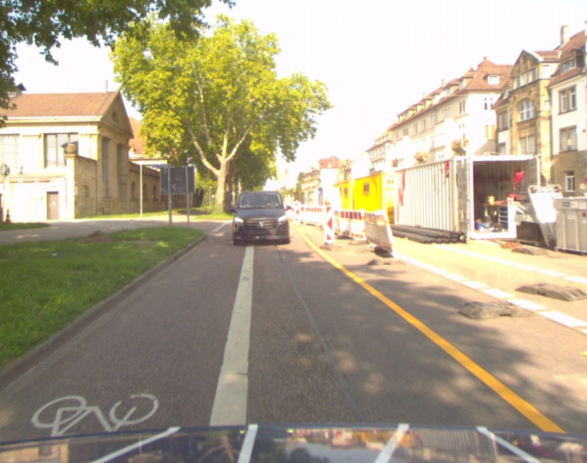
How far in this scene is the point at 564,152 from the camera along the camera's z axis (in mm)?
42648

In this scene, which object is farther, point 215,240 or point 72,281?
point 215,240

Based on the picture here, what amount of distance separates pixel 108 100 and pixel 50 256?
29.1 meters

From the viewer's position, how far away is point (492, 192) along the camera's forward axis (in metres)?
16.8

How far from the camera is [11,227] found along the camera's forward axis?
18.7 meters

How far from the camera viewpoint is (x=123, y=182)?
136ft

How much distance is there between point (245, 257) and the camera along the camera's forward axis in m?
12.6

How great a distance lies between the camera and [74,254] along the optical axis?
11473 mm

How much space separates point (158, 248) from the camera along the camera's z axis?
43.5 feet

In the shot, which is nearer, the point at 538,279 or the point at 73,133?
the point at 538,279

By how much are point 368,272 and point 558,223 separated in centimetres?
521

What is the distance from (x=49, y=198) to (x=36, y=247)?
19859mm

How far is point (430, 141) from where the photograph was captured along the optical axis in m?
72.5

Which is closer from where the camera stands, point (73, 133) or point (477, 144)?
point (73, 133)

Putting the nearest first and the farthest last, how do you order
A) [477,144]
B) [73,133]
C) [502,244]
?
1. [502,244]
2. [73,133]
3. [477,144]

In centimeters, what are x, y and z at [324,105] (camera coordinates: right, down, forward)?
(275, -1208, 4228)

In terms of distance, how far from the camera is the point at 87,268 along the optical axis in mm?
9282

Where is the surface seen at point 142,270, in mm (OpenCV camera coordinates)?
(-3275, 825, 9355)

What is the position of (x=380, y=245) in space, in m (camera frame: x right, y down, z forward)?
(2.26, 0.35, 12.22)

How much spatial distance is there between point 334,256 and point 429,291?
510cm

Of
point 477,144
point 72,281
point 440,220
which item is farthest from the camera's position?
point 477,144

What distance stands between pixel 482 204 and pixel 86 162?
1061 inches

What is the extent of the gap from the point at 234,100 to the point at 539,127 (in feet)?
95.2
